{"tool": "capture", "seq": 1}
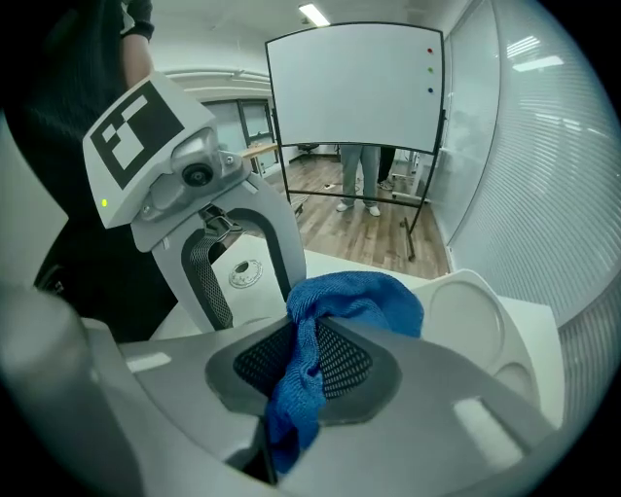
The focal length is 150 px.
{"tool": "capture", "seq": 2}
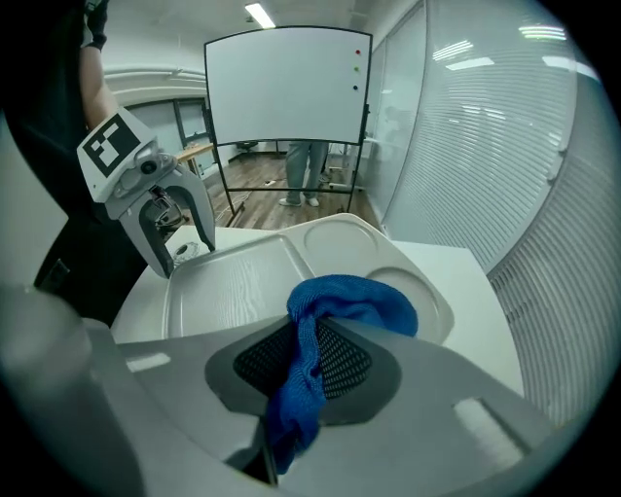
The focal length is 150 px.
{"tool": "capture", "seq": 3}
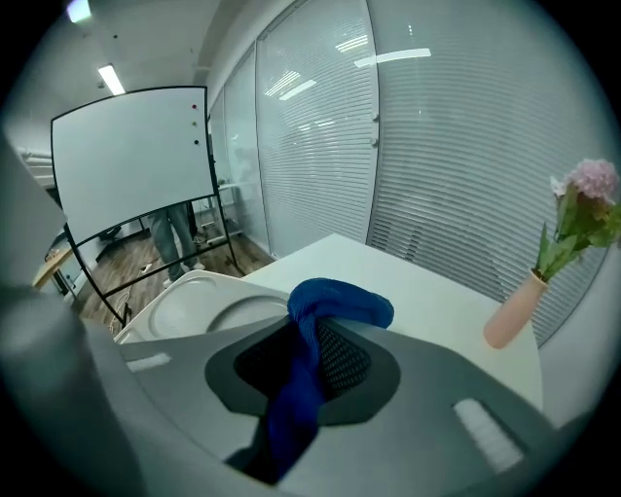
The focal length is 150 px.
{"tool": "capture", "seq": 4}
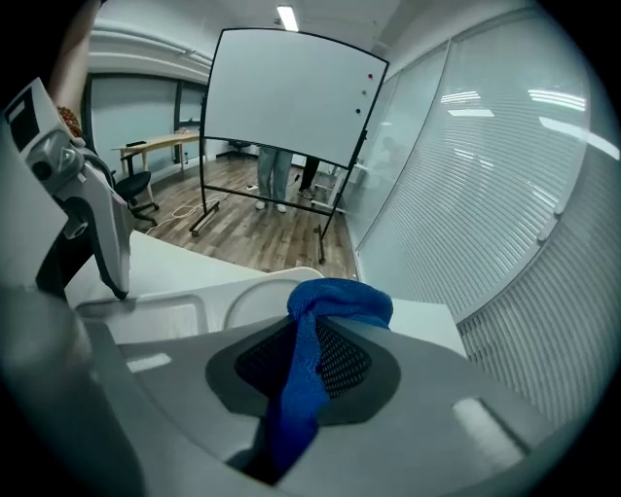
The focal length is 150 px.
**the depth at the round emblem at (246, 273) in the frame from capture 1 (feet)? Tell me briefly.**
It's 0.8 feet away.

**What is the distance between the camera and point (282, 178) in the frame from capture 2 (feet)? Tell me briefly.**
It's about 7.5 feet away.

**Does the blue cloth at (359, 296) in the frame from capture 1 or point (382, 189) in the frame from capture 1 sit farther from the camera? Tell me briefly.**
I think point (382, 189) in the frame from capture 1.

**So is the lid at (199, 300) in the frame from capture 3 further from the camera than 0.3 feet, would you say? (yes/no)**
Yes.

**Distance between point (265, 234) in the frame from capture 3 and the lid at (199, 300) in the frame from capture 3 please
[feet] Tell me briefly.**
Around 5.2 feet, point to point.

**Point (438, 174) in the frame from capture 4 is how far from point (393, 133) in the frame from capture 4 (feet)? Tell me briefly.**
Straight line: 3.2 feet.

